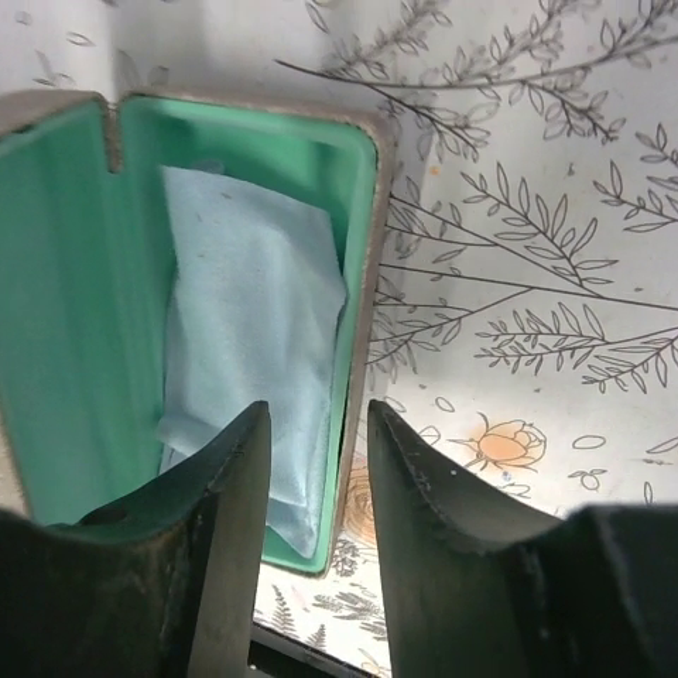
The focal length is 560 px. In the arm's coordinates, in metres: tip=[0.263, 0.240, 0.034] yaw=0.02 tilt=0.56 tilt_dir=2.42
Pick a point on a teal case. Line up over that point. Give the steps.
Teal case: pixel (54, 226)
Going straight down, the gripper lands at: (326, 403)
Offset right in the image ≈ -0.039 m
Offset up in the image ≈ 0.058 m
Image right, in the arm's axes = (cos(yaw), sin(yaw)) = (cos(0.02), sin(0.02)) = (1.000, 0.020)
Image up, in the arm's axes = (-sin(yaw), cos(yaw)) = (-0.020, 1.000)
Move = offset right × image right + offset up × image up = -0.039 × (1.000, 0.020) + 0.058 × (-0.020, 1.000) = (-0.040, 0.057) m
Target = tip + move = (0.263, 0.240) + (-0.040, 0.057) = (0.223, 0.297) m
Length of the move = √((-0.040)² + 0.057²) = 0.070 m
Lined up before moving (within 0.02 m)? 0.070 ≥ 0.02, so no
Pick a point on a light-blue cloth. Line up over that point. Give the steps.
Light-blue cloth: pixel (257, 297)
Going straight down, the gripper lands at: (326, 403)
Offset right in the image ≈ -0.016 m
Offset up in the image ≈ 0.031 m
Image right, in the arm's axes = (cos(yaw), sin(yaw)) = (cos(0.02), sin(0.02)) = (1.000, 0.020)
Image up, in the arm's axes = (-sin(yaw), cos(yaw)) = (-0.020, 1.000)
Move = offset right × image right + offset up × image up = -0.016 × (1.000, 0.020) + 0.031 × (-0.020, 1.000) = (-0.017, 0.031) m
Target = tip + move = (0.263, 0.240) + (-0.017, 0.031) = (0.246, 0.271) m
Length of the move = √((-0.017)² + 0.031²) = 0.035 m
Lined up before moving (within 0.02 m)? 0.035 ≥ 0.02, so no
